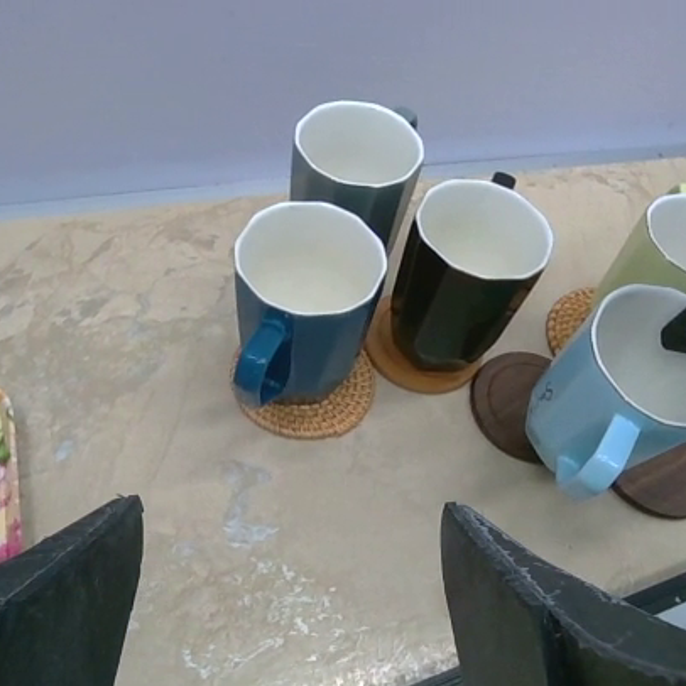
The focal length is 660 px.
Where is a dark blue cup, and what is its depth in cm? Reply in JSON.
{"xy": [310, 262], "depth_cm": 36.9}
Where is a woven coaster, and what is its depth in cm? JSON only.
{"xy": [325, 418], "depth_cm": 43.8}
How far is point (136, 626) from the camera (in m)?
0.361
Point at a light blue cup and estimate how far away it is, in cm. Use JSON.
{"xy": [617, 397], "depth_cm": 31.8}
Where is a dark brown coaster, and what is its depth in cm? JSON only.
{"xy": [502, 387], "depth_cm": 46.9}
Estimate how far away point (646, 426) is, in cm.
31.6
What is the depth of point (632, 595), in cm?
38.8
